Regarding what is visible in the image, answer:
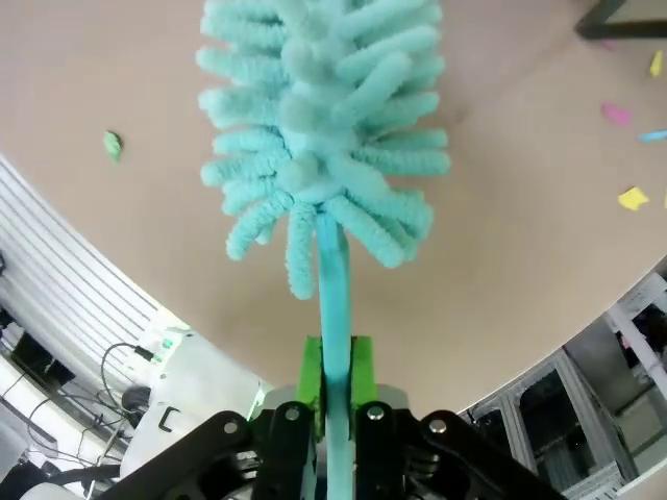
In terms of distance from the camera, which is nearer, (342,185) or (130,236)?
(342,185)

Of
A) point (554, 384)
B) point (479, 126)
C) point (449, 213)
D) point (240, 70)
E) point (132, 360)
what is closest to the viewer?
point (240, 70)

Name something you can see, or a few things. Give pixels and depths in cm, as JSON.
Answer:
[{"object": "table", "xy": [521, 261], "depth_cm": 26.8}]

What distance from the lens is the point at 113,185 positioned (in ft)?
0.898

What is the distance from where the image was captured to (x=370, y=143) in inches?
3.90

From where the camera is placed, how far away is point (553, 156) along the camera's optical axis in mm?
226

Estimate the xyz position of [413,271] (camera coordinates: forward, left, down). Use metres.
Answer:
(0.283, -0.061, 0.011)

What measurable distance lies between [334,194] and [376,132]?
0.021m

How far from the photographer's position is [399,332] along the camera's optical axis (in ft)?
1.024

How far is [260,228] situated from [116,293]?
507 millimetres

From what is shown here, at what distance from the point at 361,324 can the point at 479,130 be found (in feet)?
0.588

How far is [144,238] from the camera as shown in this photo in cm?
29.5

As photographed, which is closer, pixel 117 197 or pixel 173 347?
pixel 117 197

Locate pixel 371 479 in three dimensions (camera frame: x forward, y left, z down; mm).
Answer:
(76, -9, 51)

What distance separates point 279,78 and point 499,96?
180 millimetres

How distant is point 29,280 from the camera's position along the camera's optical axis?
0.530m

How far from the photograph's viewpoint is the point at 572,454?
1381 mm

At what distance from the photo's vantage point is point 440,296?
0.291 meters
